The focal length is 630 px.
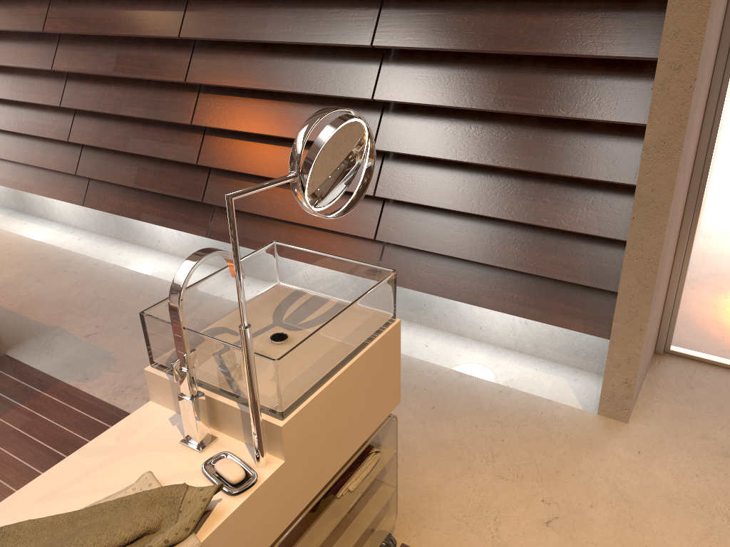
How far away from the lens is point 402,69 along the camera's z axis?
2.32 meters

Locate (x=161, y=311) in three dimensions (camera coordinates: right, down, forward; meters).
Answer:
(-0.40, 0.08, 1.25)

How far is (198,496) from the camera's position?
0.98 metres

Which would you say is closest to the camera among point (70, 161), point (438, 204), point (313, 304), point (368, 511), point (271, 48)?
point (313, 304)

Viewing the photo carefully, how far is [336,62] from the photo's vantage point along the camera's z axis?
2458 mm

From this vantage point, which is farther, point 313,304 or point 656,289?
point 656,289

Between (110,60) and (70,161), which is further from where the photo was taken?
(70,161)

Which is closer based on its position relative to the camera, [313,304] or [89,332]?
[313,304]

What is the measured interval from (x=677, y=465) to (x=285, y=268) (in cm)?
136

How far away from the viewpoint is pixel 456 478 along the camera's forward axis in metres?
1.91

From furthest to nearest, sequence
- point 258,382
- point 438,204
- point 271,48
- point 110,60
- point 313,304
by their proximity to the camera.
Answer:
point 110,60, point 271,48, point 438,204, point 313,304, point 258,382

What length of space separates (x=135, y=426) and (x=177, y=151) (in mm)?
2104

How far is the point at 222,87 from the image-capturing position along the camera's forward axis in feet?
9.36

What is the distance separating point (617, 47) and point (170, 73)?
1936 mm

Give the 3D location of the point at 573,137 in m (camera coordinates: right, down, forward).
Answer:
(0.69, -0.45, 2.09)

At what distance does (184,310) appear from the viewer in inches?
51.4

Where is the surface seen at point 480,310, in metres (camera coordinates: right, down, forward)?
(0.49, 0.16, 2.68)

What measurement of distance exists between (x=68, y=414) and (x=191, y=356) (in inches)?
54.5

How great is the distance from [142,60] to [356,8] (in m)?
1.21

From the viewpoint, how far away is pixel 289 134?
2.64 metres

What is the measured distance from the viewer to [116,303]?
117 inches

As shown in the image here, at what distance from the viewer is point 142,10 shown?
2.89 meters

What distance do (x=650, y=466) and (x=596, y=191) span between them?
0.89 metres
